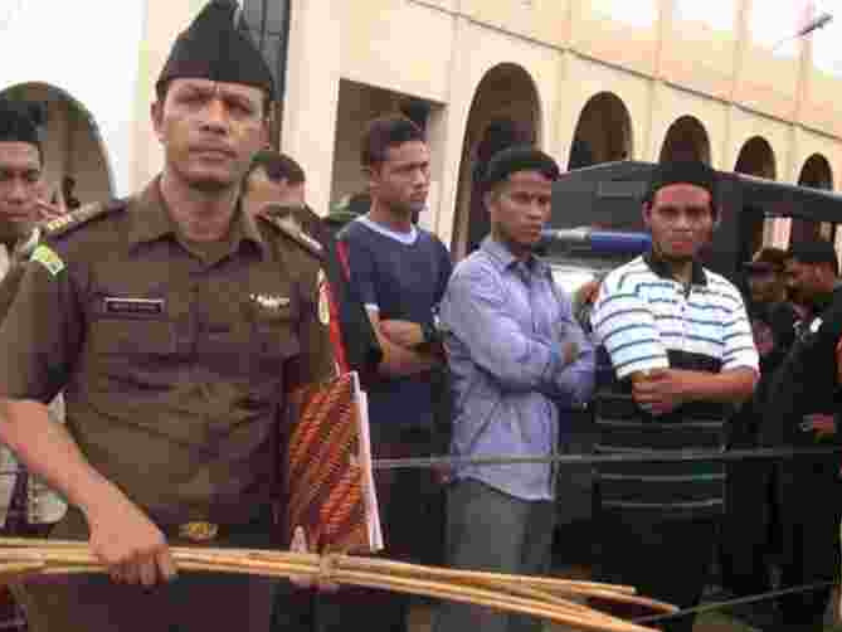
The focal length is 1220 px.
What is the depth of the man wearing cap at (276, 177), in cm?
407.8
